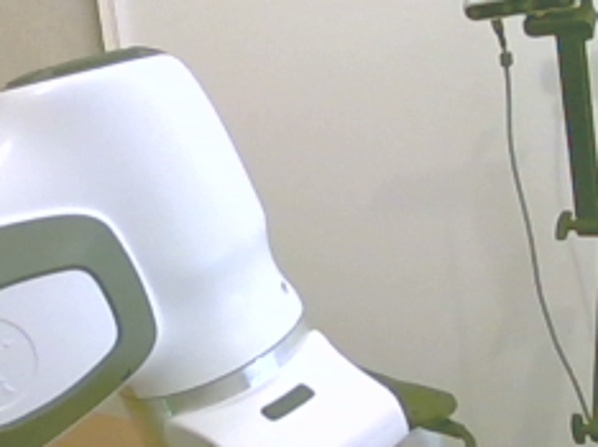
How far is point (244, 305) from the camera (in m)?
0.387
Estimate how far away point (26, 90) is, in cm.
36.5
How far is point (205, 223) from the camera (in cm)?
37.3
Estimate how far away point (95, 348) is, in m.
0.351
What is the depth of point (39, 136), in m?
0.359
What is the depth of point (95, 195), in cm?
36.1
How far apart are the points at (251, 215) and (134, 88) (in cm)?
6.8
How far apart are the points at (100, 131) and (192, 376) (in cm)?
10.1
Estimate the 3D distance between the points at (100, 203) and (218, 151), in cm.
5.1
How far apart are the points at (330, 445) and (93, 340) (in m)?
0.093
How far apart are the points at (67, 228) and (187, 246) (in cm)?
4.7
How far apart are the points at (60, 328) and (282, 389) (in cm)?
9.5
